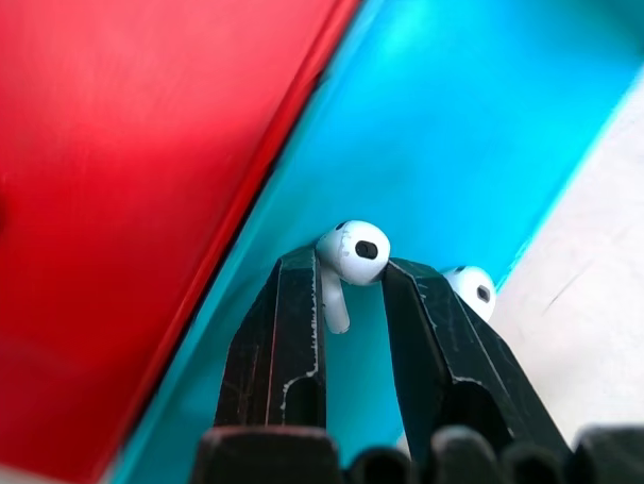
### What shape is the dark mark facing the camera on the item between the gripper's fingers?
a rounded oval

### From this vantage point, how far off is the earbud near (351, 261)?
9.1 cm.

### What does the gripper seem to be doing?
picking up an earbud

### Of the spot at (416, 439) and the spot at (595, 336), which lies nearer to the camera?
The spot at (416, 439).

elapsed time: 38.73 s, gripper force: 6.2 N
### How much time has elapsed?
38.73 s

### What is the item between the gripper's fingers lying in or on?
a blue tray or box

